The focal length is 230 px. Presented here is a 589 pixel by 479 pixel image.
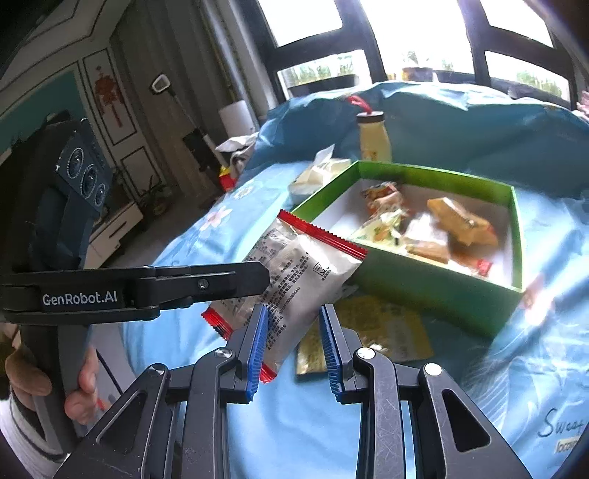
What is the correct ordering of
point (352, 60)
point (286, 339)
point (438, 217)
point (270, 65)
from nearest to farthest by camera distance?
1. point (286, 339)
2. point (438, 217)
3. point (352, 60)
4. point (270, 65)

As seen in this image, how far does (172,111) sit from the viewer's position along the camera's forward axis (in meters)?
1.480

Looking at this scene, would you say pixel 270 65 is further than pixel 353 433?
Yes

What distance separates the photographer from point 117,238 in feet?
5.365

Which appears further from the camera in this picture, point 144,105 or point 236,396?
point 144,105

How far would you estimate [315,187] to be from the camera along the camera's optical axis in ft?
1.292

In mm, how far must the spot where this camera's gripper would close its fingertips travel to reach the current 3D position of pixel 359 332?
103

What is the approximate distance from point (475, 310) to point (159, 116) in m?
2.415

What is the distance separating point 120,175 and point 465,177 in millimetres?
2497

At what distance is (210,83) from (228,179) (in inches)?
30.24

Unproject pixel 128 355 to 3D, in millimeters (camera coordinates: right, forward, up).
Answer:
(-265, 270, -167)

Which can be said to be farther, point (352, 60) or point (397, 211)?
point (352, 60)

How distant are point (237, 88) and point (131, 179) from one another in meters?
1.518

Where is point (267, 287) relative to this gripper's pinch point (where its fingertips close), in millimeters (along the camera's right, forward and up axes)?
(-16, 3, 16)

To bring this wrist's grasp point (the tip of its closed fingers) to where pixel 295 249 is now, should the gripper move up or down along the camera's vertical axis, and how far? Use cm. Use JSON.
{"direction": "up", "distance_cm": 3.8}

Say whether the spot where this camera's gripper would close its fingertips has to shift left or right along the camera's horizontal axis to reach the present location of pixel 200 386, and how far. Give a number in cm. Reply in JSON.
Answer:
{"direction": "left", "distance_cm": 3.0}

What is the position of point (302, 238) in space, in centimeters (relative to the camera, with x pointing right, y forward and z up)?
(0.6, 13.8, 0.8)

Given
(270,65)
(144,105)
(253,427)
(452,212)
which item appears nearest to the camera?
(253,427)

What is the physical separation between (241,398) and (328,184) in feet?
1.014

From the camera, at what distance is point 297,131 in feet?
2.222

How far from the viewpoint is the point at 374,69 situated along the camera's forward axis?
85.1 centimetres

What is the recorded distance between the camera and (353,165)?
358mm

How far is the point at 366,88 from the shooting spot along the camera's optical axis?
0.487 m

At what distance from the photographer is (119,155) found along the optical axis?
1629 mm

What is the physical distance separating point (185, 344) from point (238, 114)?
1.192 m

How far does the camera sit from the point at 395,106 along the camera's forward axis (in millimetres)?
451

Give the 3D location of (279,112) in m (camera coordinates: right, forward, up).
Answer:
(-0.048, 0.731, 0.517)
